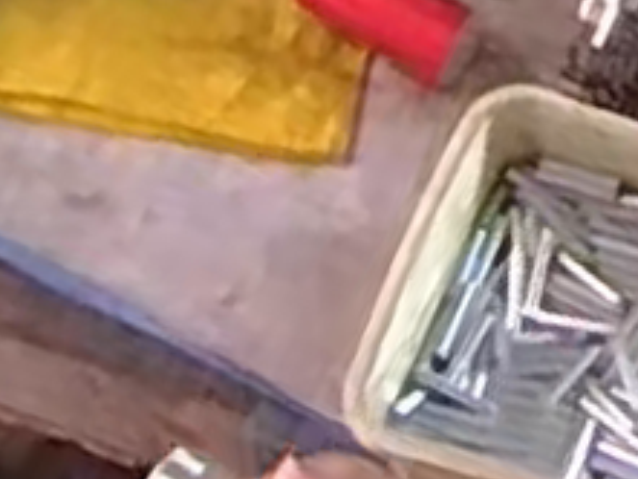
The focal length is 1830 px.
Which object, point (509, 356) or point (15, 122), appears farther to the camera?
point (15, 122)

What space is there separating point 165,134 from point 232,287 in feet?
0.231

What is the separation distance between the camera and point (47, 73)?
67.3 centimetres

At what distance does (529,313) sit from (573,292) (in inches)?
0.64

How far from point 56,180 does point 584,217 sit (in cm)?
18.5

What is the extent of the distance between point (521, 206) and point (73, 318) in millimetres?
155

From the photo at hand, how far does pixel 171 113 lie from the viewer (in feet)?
2.167

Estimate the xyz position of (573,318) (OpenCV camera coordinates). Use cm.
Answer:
(8.3, 2.6, 59.4)

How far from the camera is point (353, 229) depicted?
24.64 inches

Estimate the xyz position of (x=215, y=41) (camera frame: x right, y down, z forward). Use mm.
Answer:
(-37, -72, 678)

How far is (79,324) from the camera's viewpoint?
623 millimetres

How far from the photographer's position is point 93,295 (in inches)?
24.71

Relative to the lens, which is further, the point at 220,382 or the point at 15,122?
the point at 15,122

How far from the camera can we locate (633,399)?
1.879 ft

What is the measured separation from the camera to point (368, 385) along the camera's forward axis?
1.805ft

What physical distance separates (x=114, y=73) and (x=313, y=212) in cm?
9.6

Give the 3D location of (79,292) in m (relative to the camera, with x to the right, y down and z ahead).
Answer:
(-0.080, 0.018, 0.628)

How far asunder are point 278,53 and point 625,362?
0.181 metres

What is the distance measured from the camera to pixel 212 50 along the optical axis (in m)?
0.676

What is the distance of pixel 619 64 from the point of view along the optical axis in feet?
2.094
